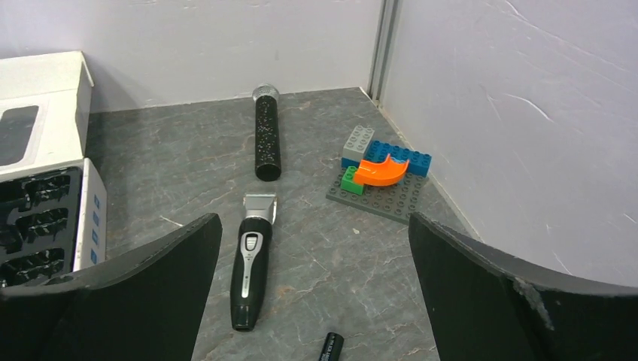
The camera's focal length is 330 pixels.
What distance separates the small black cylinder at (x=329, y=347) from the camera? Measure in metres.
approx. 0.312 metres
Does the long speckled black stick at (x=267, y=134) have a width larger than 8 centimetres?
no
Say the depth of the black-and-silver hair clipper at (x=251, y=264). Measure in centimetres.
approx. 34.6 centimetres
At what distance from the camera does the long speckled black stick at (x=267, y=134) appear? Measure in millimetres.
approx. 519 millimetres
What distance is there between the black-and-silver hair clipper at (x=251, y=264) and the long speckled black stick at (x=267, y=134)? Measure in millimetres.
approx. 238 millimetres
